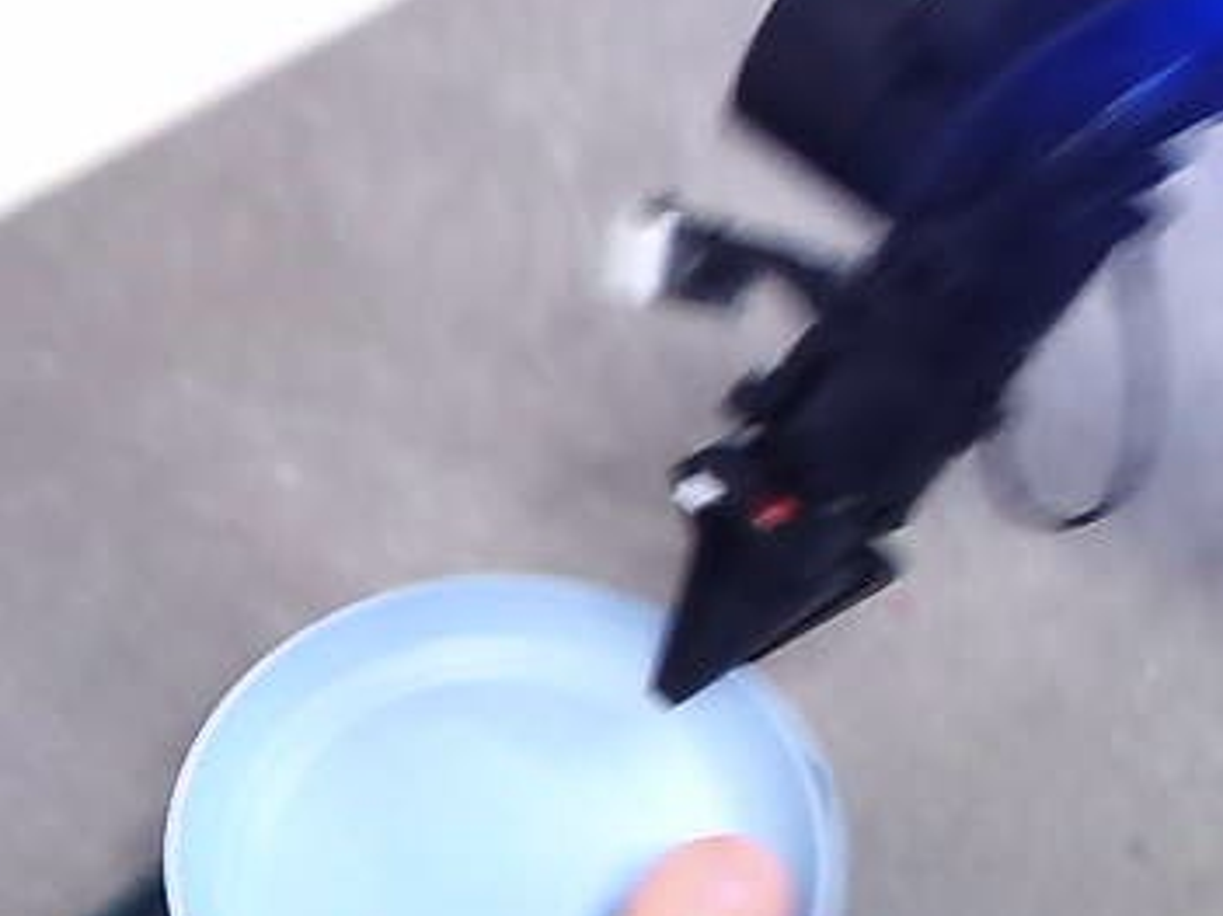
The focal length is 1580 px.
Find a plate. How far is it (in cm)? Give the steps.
Position in the image: (423, 806)
Edge pixels: (165, 862), (844, 862)
Apparent size = 844 − 165 = 679 px
Actual size ≈ 21.7 cm
Distance = focal length × actual size / apparent size = 1580 × 21.7 / 679 = 50.5 cm
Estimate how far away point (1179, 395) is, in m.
0.72
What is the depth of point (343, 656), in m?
0.57
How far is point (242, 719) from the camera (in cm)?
54.6
